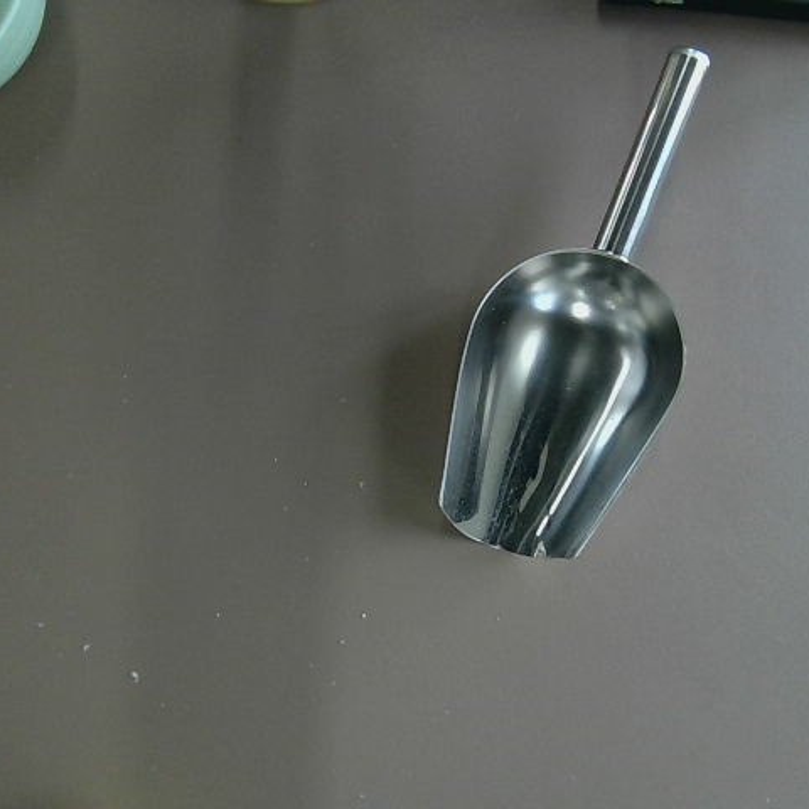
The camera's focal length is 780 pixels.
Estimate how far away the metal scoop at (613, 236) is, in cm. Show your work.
Real span: about 23.7 cm
Opposite edges: (509, 550), (675, 51)
Span in the image = sqrt((675 - 509)^2 + (550 - 51)^2) = 526 px
Distance = focal length * real span / span in the image = 780 * 23.7 / 526 = 35.1 cm
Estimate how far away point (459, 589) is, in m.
0.383
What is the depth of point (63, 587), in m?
0.376
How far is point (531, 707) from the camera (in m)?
0.383
